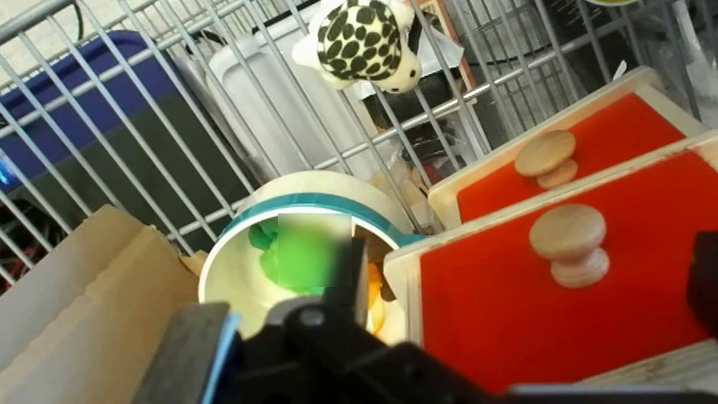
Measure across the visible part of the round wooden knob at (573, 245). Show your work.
True size ≈ 2.1 cm
Opposite edges: (534, 250), (602, 243)
Apparent size = √((602 − 534)² + (250 − 243)²) = 68 px
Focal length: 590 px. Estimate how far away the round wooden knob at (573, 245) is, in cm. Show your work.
Distance from the camera = focal length × true size / apparent size = 590 × 2.1 / 68 = 18.2 cm
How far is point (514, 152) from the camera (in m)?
0.339
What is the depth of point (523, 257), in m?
0.215
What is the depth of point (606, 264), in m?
0.191
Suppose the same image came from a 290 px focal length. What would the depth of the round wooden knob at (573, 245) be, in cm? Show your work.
Distance from the camera = focal length × true size / apparent size = 290 × 2.1 / 68 = 9.0 cm
